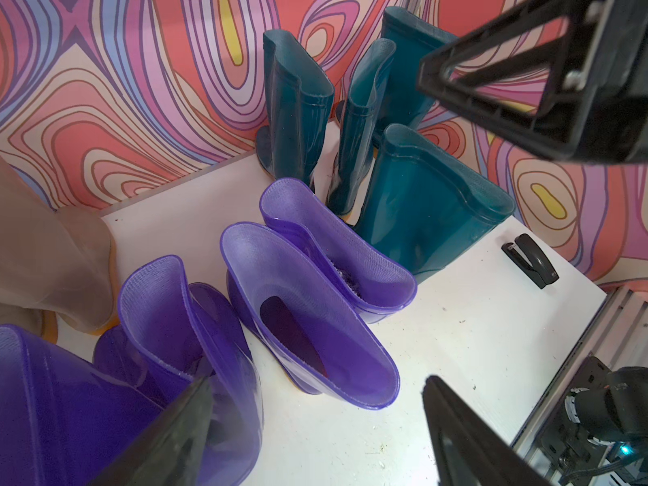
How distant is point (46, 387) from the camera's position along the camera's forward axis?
16.1 centimetres

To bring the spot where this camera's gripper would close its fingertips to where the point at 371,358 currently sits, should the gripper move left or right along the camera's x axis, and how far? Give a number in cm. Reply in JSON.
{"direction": "right", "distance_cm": 3.5}

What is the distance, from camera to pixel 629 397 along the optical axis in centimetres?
35.0

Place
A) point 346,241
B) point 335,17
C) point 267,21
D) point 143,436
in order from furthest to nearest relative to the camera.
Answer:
point 335,17 > point 267,21 > point 346,241 > point 143,436

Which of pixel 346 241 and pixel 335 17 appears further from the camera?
pixel 335 17

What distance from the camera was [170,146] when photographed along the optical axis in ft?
1.816

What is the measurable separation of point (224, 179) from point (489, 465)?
0.626m

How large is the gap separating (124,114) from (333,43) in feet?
1.549

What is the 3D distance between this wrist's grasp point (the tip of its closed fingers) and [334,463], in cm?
36.1

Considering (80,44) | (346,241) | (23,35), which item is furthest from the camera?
(80,44)

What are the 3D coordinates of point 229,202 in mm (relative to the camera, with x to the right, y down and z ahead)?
(-203, -82, 572)

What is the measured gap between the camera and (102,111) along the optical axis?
0.442m

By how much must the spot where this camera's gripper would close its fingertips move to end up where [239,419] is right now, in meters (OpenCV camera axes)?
(-0.047, 0.049, 0.065)

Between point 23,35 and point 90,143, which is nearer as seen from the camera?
point 23,35

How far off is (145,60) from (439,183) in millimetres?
494

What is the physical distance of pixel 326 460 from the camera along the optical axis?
37.3cm

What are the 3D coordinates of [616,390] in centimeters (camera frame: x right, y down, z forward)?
(37.6, 17.7, 36.2)

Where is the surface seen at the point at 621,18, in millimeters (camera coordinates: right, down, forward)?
(114, -81, 106)

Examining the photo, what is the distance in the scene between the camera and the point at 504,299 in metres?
0.536

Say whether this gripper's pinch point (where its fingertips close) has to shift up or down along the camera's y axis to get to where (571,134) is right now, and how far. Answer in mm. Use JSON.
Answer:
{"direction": "up", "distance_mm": 94}

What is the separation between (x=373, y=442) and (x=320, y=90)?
456mm

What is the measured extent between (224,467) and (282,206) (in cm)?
18.6

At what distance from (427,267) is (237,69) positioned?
506 mm

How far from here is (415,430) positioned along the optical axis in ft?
1.329

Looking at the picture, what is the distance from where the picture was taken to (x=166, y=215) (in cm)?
53.6

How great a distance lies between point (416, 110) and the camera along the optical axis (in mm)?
566

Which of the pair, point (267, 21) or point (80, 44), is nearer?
point (80, 44)
